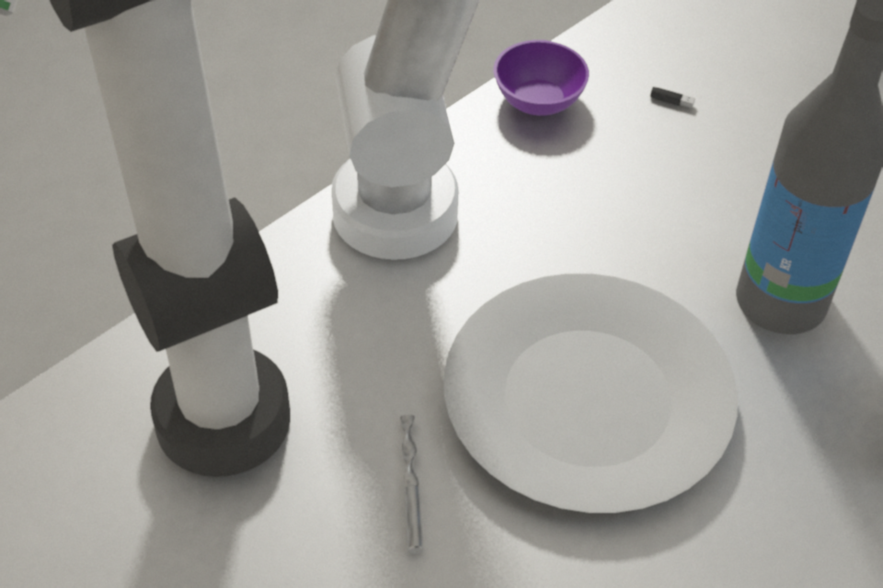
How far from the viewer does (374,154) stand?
3.438 ft

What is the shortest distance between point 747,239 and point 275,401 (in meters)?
0.434

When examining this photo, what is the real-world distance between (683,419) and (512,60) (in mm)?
411

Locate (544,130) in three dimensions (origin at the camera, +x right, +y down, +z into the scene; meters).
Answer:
(0.095, -0.150, 1.241)

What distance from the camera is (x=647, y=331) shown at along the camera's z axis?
108.3cm

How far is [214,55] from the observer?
235.4 centimetres

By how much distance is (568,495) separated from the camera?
3.206 ft

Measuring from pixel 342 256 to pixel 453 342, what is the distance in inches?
5.54

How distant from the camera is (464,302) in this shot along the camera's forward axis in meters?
1.110

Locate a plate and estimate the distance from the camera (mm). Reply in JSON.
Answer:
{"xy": [590, 392], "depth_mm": 1050}

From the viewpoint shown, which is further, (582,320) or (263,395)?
(582,320)

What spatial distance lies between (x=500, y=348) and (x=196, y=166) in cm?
35.0

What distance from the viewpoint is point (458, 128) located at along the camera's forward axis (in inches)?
48.86

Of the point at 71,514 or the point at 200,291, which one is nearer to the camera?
the point at 200,291

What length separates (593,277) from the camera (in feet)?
3.625

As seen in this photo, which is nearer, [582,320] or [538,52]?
[582,320]

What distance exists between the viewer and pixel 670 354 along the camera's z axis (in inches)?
42.09

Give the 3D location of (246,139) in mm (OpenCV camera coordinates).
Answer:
(-319, -254, 2224)
